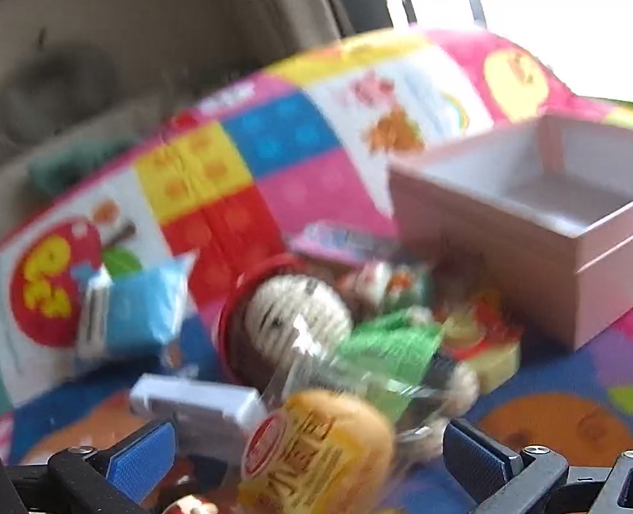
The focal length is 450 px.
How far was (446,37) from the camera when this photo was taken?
1.796ft

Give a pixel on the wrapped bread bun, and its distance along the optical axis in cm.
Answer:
(321, 469), 14.7 cm

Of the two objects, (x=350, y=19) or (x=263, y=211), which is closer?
(x=263, y=211)

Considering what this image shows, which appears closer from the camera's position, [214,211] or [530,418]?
[530,418]

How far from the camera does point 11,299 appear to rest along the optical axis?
0.365 m

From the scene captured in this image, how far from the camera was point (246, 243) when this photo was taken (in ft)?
1.348

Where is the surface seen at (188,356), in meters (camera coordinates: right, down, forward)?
(-0.095, 0.072, 0.320)

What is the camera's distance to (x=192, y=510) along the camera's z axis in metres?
0.151

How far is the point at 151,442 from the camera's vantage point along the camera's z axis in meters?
0.115

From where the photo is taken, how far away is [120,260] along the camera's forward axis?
0.387 m

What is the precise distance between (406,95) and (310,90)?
10.8 centimetres

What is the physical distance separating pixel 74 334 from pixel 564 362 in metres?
0.378

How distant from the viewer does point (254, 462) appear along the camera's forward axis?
159 millimetres

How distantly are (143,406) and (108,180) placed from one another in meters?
0.300

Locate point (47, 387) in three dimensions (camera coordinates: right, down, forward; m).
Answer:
(-0.239, 0.108, 0.338)

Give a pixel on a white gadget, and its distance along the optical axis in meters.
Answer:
(199, 405), 0.191 meters

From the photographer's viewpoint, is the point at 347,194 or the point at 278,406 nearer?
the point at 278,406

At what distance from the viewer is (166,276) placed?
1.053 ft

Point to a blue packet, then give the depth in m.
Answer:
(138, 311), 0.308 m

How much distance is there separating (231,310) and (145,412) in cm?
6.9
